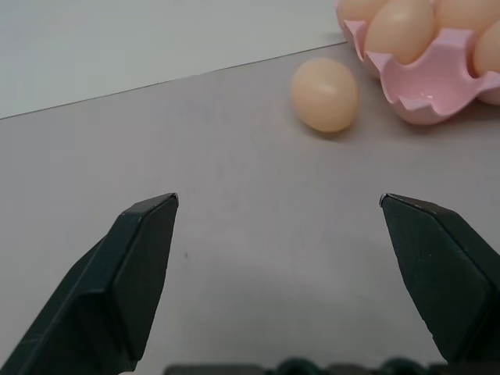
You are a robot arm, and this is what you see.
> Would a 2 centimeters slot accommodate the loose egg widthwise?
nope
